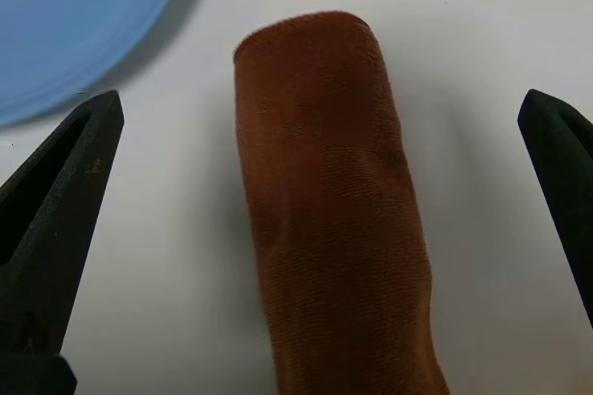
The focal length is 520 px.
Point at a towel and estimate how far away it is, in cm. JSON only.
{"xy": [343, 265], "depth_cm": 17.0}
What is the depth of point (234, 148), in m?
0.23
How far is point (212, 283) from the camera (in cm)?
21.5
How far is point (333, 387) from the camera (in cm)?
16.0
